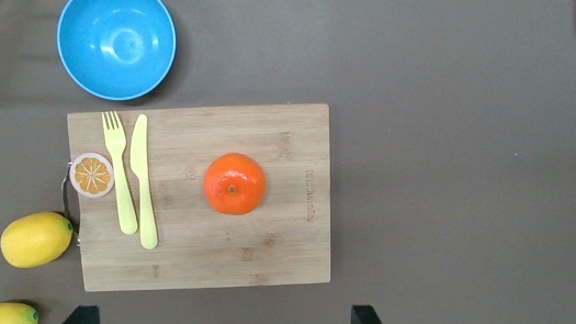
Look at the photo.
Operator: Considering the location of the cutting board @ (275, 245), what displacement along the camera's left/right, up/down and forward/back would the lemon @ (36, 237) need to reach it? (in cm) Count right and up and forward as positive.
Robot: +29.3, -1.8, +4.4
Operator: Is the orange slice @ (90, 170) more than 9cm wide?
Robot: No.
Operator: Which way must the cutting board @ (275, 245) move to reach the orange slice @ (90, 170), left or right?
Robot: left
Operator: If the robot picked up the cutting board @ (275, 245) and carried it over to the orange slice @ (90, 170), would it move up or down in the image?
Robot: up
